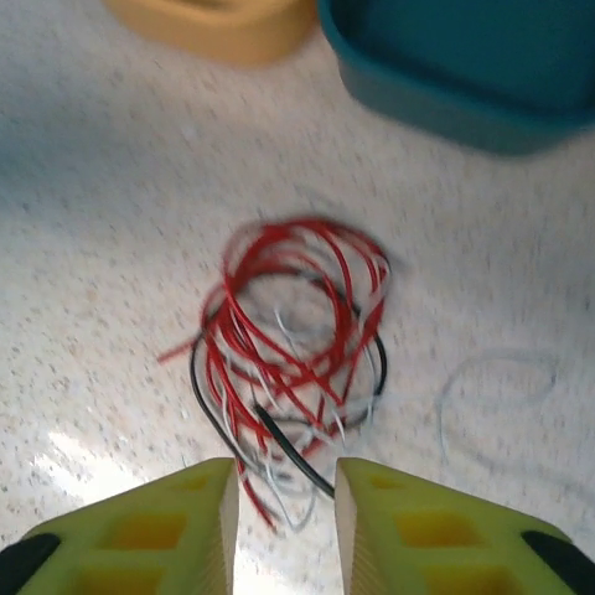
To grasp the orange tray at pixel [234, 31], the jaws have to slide left.
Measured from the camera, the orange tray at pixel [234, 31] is twenty-five centimetres away.
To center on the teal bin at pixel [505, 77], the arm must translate right.
